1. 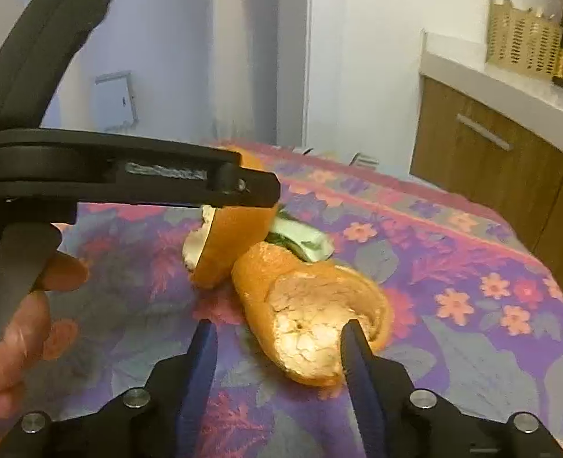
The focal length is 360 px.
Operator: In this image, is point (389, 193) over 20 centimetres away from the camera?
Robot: Yes
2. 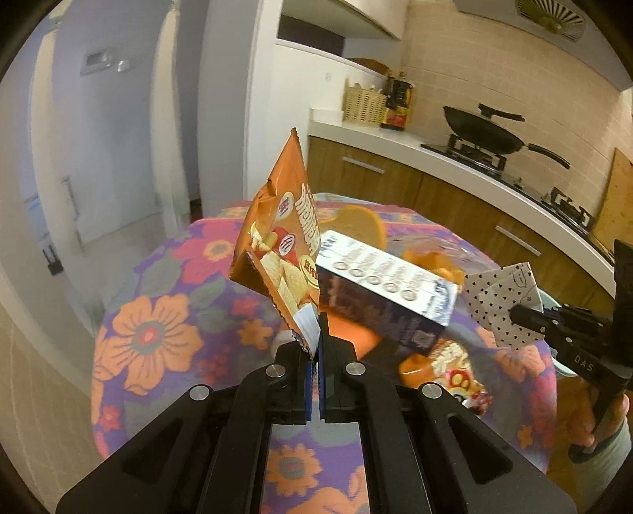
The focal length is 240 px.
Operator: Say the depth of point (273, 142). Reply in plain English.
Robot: Point (273, 142) is at a depth of 63.6 centimetres.
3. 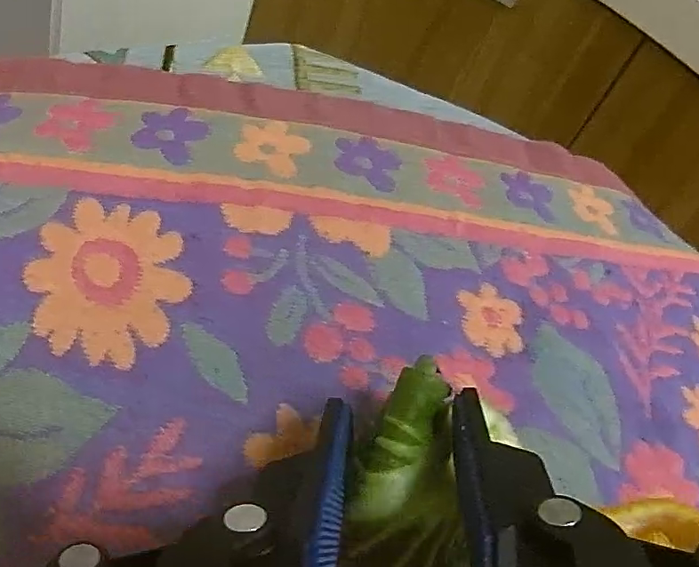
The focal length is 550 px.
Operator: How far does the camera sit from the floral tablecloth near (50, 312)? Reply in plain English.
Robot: The floral tablecloth near (50, 312) has a depth from the camera of 13.2 centimetres.
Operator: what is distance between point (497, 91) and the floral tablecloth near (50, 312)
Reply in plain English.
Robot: The straight-line distance between point (497, 91) and the floral tablecloth near (50, 312) is 42.9 centimetres.
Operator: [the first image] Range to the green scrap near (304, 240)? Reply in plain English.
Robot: The scene depth at the green scrap near (304, 240) is 26.3 centimetres.
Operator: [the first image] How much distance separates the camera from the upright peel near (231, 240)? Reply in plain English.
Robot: The scene depth at the upright peel near (231, 240) is 19.9 centimetres.
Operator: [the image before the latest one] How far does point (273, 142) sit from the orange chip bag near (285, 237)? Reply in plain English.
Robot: The estimated distance from point (273, 142) to the orange chip bag near (285, 237) is 65.1 centimetres.
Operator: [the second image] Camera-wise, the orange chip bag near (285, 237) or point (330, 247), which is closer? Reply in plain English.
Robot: Of the orange chip bag near (285, 237) and point (330, 247), the lower depth value goes to the orange chip bag near (285, 237).
